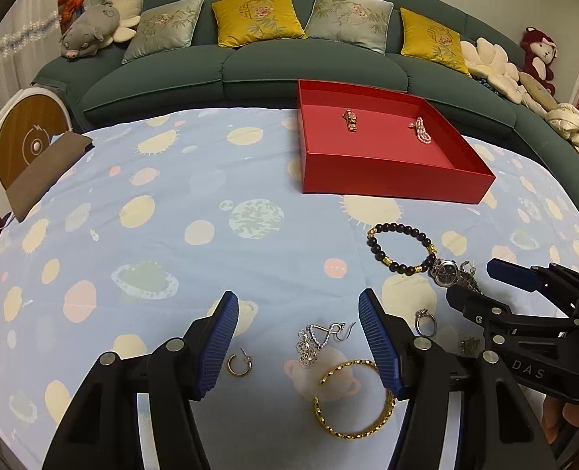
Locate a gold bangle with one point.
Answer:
[354, 401]

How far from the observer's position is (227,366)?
14.9 centimetres

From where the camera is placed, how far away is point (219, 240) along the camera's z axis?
21.2 centimetres

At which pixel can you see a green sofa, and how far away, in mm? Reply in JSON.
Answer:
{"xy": [258, 67], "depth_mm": 720}

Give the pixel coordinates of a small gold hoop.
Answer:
[241,365]

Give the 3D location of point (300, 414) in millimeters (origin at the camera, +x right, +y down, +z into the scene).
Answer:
(6, 117, 130)

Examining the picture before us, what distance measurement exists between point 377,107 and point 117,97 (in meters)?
0.982

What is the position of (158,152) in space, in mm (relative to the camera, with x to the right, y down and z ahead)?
(-184, -115, 297)

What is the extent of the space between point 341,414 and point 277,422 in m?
0.042

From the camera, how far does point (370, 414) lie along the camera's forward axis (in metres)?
0.128

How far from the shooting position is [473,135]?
0.872 meters

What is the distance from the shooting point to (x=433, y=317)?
0.557 feet

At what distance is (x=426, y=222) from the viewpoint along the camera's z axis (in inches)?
9.17

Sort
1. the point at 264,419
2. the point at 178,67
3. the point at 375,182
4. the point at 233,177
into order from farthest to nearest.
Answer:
the point at 178,67 > the point at 233,177 > the point at 375,182 > the point at 264,419

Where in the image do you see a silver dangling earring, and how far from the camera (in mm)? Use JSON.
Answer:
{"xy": [318, 337], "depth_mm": 164}

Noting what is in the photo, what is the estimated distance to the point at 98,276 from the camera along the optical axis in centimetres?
18.1

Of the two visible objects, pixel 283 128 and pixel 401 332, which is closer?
pixel 401 332

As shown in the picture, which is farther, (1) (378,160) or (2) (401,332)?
(1) (378,160)

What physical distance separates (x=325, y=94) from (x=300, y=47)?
2.142 feet

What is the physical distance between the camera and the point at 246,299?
18.0 centimetres

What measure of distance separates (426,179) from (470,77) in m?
1.290
